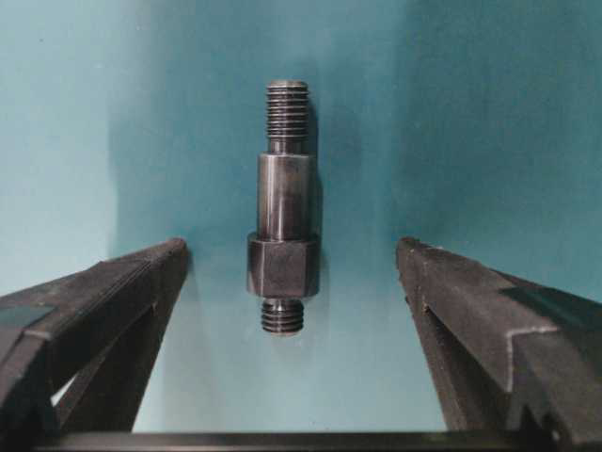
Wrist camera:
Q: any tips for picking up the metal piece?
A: grip it by the smooth middle section so the threads don't get damaged.
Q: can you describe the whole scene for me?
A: a single dark metal piece with a smooth cylindrical body, a wider faceted section and threads at both ends lies on a plain blue-green surface. two dark gripper fingers reach in from the lower left and lower right, one on each side of it.
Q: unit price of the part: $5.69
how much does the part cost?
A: it costs $5.69
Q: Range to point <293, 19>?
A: Around 0.154 meters
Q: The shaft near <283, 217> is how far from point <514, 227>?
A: Around 0.065 meters
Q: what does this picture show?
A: a dark metal part with threaded ends lies on a blue-green surface between two gripper fingers.
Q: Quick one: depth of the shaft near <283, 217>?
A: Around 0.153 meters
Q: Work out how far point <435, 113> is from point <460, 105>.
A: Around 0.007 meters
